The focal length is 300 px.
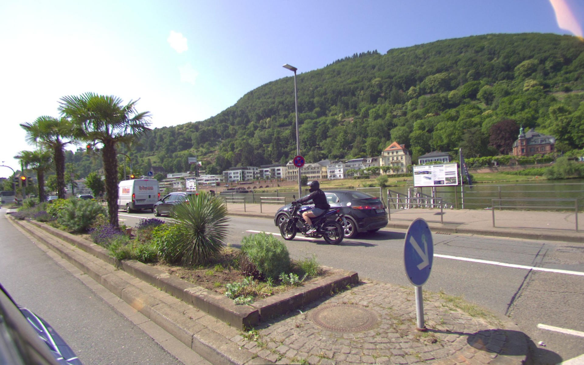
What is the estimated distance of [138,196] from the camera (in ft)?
72.9

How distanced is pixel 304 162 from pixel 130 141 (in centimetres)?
858

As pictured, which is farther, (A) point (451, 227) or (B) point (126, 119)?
(A) point (451, 227)

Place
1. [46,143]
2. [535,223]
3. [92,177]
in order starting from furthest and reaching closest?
[92,177]
[46,143]
[535,223]

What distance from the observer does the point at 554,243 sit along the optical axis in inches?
297

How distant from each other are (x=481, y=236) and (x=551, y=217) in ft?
12.1

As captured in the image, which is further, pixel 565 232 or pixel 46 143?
pixel 46 143

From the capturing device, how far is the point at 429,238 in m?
8.77

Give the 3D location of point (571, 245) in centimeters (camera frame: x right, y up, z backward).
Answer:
(678, -148, -723)

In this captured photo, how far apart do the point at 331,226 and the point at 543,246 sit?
195 inches

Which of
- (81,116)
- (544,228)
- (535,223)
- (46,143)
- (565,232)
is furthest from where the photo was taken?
(46,143)

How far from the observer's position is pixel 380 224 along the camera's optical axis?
29.4 ft

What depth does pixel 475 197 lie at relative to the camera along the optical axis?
44.4 ft

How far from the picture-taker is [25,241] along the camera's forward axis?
10.1m

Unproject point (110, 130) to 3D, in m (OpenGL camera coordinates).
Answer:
(-5.12, 1.43, -8.77)

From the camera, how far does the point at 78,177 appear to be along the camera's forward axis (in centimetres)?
5026

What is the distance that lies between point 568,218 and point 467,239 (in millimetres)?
4526

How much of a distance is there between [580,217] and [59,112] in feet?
52.9

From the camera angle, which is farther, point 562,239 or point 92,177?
point 92,177

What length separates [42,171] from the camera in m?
18.5

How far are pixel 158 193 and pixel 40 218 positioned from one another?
9748 mm

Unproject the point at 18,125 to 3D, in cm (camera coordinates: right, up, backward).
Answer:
(-1074, 217, -1212)

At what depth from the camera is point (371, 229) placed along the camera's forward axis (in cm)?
885
